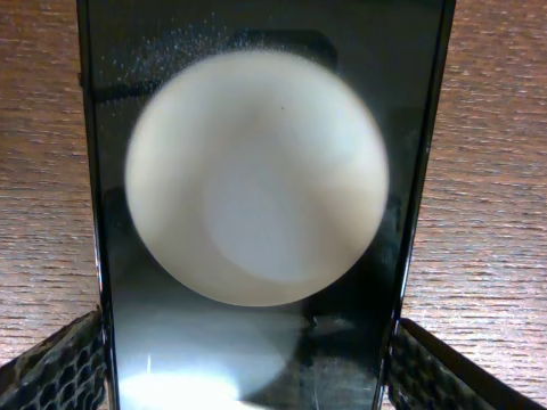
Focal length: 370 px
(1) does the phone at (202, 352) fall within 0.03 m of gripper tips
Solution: yes
